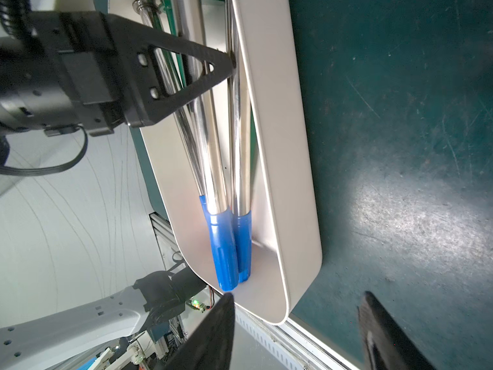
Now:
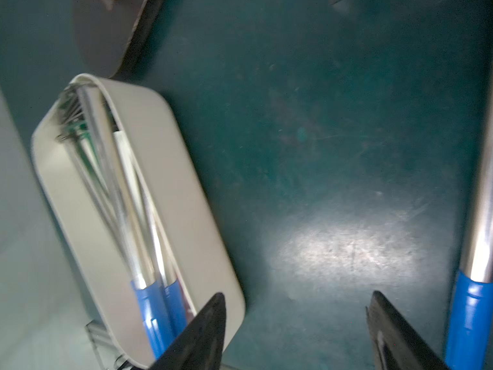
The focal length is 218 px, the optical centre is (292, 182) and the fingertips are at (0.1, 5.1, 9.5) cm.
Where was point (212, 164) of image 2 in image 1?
[328, 77]
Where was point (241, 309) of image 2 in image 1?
[317, 265]
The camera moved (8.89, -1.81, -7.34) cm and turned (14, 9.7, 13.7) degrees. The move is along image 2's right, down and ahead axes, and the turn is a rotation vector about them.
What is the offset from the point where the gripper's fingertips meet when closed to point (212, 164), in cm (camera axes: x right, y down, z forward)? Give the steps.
Same point in image 1: (328, 77)
Lens distortion: small
With the camera's turn undone = (328, 77) rotated by (-14, -9.7, -13.7) degrees = (272, 136)
Shift in x = 272 - 212 = 60 px
Pixels from centre = 272 - 292 = -20 px
Depth = (focal length * move right - pixels from centre * move ahead) / shift = (218 * 8.89 - (-20) * (-7.34)) / 60 = (1938.02 - 146.8) / 60 = 1791.22 / 60 = 29.9 cm
Right of the camera ≈ -10.9 cm
Down from the camera ≈ -2.3 cm
Offset = (right, down, depth) - fingertips = (-10.9, -2.3, 29.9) - (0.1, 5.1, 9.5) = (-11.0, -7.4, 20.4) cm
Between the fingers? no
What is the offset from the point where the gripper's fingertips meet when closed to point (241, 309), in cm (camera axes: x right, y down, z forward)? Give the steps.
Same point in image 1: (317, 265)
Lens distortion: small
With the camera's turn undone = (317, 265) rotated by (-14, -9.7, -13.7) degrees = (309, 326)
Shift in x = 309 - 241 = 68 px
Pixels from centre = 309 - 292 = 17 px
Depth = (focal length * move right - pixels from centre * move ahead) / shift = (218 * 8.89 - 17 * (-7.34)) / 68 = (1938.02 - (-124.78)) / 68 = 2062.8 / 68 = 30.3 cm
Right of the camera ≈ -7.1 cm
Down from the camera ≈ 16.5 cm
Offset = (right, down, depth) - fingertips = (-7.1, 16.5, 30.3) - (0.1, 5.1, 9.5) = (-7.2, 11.4, 20.8) cm
Between the fingers? no
